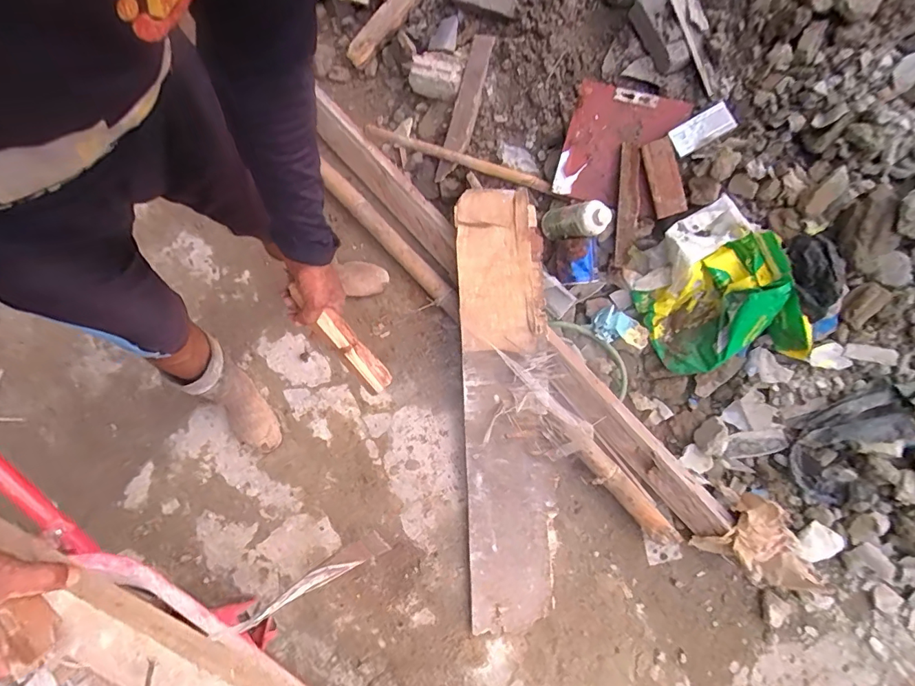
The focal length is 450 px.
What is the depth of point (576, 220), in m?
1.204
